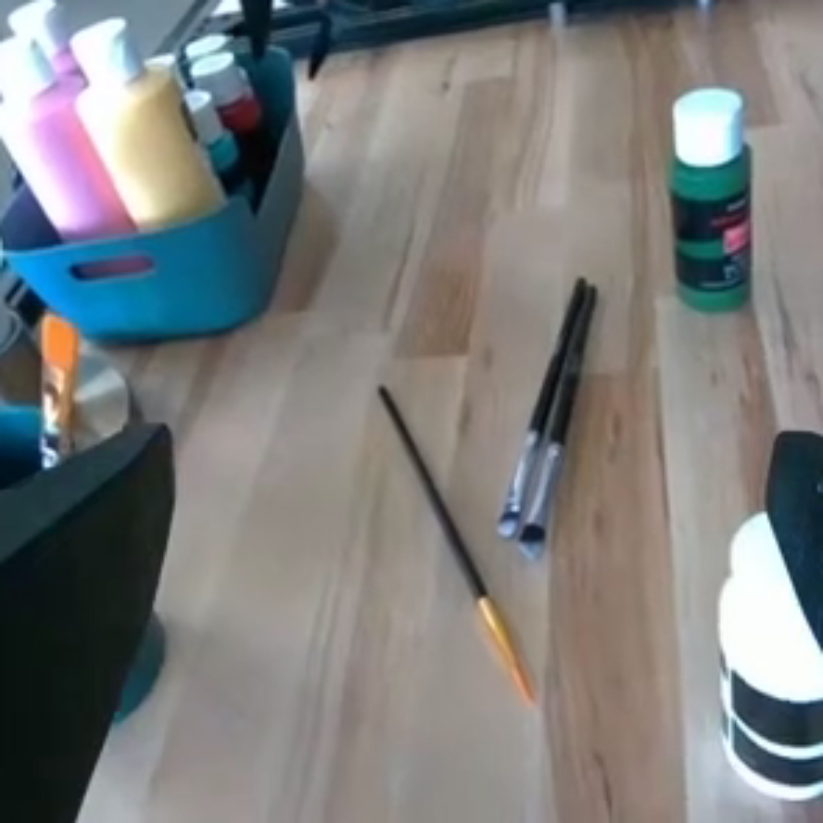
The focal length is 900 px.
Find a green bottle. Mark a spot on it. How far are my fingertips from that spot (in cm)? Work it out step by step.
Where the fingertips would meet: pixel (478, 487), depth: about 11.0 cm
Green bottle: pixel (710, 198), depth: about 37.6 cm
Forward = object depth - fingertip depth = 37.6 - 11.0 = 26.6 cm
Right of the fingertips: about 12.2 cm
Down from the fingertips: about -7.4 cm
Straight-line distance = sqrt(forward^2 + right^2 + down^2) = sqrt(26.6^2 + 12.2^2 + (-7.4)^2) = 30.2 cm
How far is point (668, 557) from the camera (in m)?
0.326
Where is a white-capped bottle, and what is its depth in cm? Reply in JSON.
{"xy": [779, 654], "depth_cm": 21.4}
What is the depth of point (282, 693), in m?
0.323
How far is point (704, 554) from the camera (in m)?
0.324
